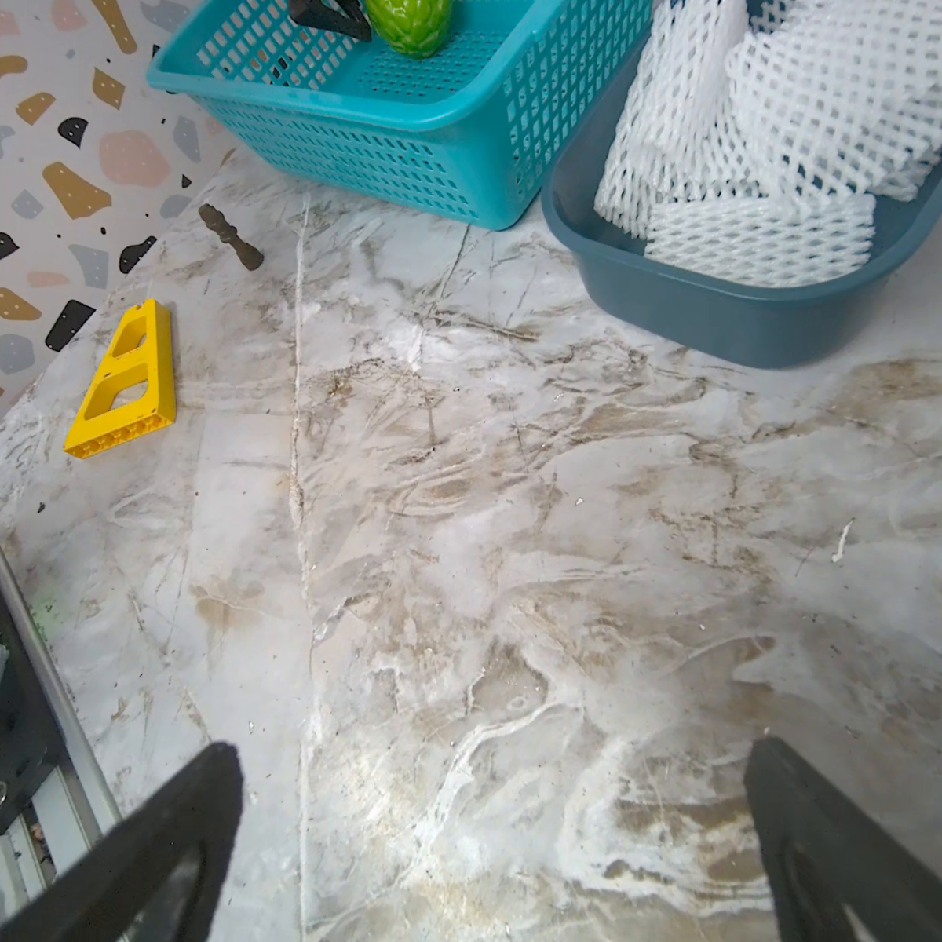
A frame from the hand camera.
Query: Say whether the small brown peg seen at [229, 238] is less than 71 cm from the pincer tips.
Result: Yep
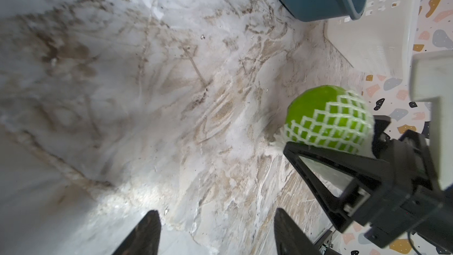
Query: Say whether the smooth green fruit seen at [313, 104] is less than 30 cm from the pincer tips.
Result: Yep
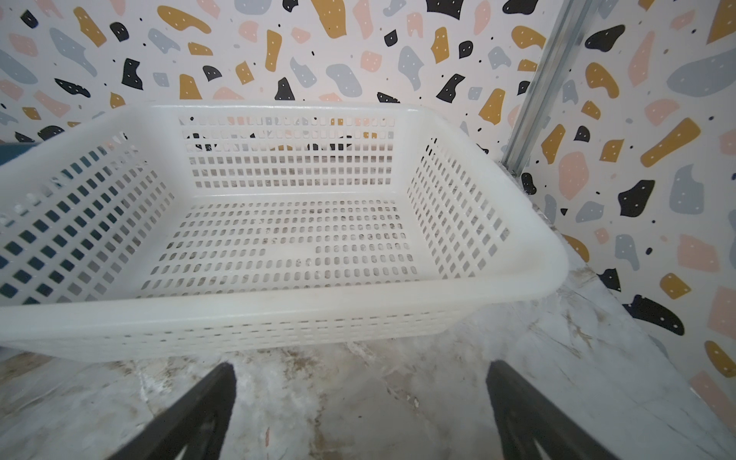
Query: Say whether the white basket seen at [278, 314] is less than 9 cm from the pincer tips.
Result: Yep
